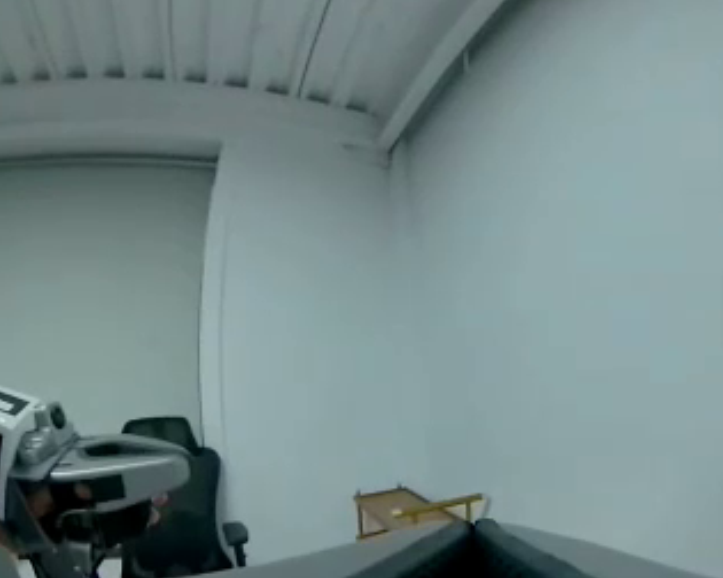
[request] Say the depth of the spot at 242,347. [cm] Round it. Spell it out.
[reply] Two hundred centimetres.
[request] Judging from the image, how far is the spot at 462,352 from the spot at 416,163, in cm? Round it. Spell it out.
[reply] One hundred fifty-one centimetres.
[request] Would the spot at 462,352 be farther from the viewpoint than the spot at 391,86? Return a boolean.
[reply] False
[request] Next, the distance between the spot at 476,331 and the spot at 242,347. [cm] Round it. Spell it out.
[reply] One hundred thirty-one centimetres.
